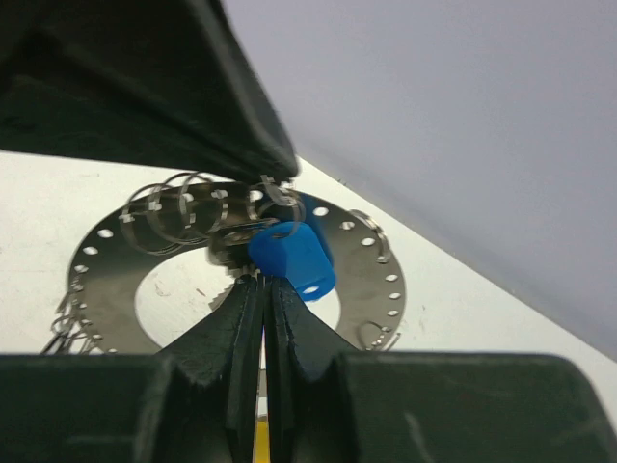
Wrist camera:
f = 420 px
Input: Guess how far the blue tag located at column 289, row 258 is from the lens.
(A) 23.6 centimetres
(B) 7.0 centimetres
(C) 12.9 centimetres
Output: (C)
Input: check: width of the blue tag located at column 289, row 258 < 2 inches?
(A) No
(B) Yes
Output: (B)
